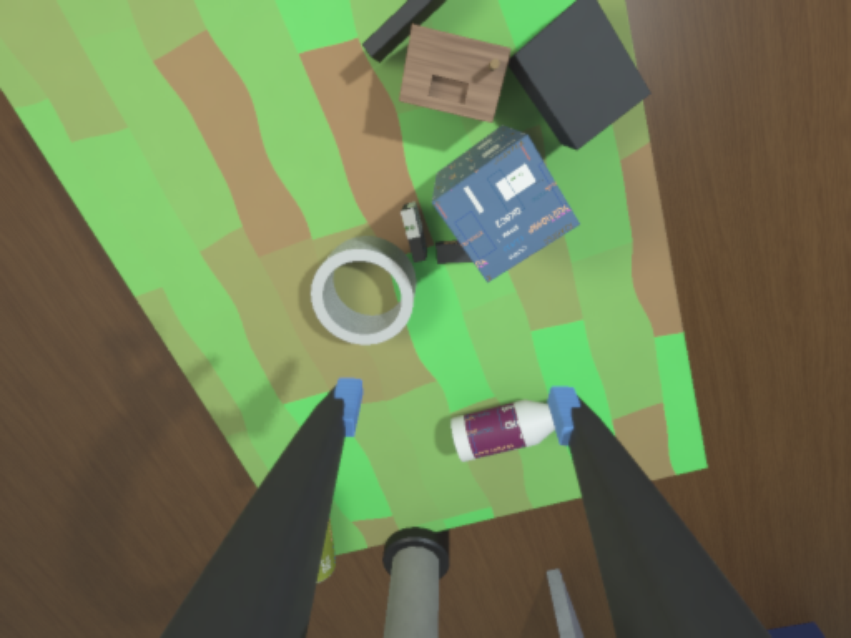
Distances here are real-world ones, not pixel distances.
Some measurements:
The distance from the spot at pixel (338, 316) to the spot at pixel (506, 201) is 23.4 cm.
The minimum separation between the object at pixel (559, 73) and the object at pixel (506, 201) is 3.2 cm.
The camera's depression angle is 66°.
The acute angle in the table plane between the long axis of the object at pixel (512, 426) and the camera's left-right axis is 19°.
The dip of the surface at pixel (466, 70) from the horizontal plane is 1°.
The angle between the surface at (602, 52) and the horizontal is 0°.
